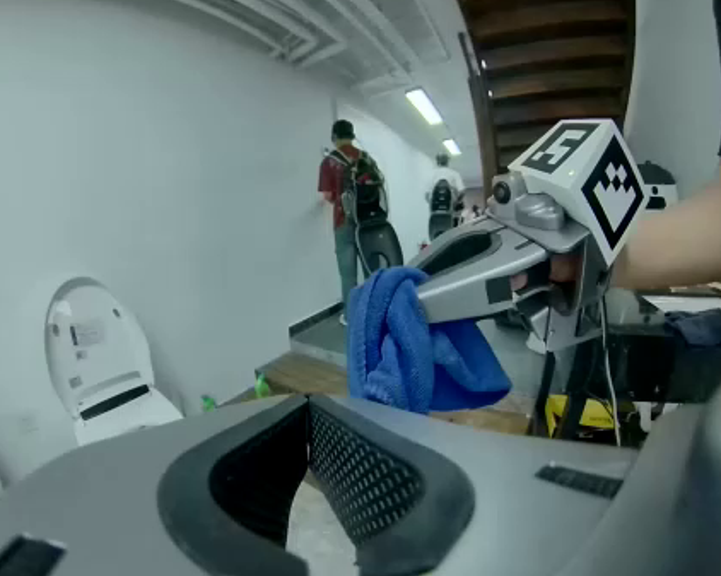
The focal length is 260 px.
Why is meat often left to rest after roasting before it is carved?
Resting helps the meat keep more of its juices when it is cut.

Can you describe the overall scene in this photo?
A hand-held gripper with black-and-white markers holds a blue cloth in a white-walled indoor space, with part of another gripper in the foreground. A white toilet stands on the left, and people wearing backpacks are further back. Wooden stairs rise overhead and bright lights line the ceiling.

which one is more distant the surface at 525,132 or the surface at 373,390
surface at 525,132

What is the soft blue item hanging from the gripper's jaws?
A cloth or towel

Can you tell how far the toilet near 103,354 is from the camera in feet? Digits only.
2.5

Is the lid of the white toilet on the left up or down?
The lid is up.

is the spot near 412,347 further away than 0.3 ft from cam
Return a boolean.
True

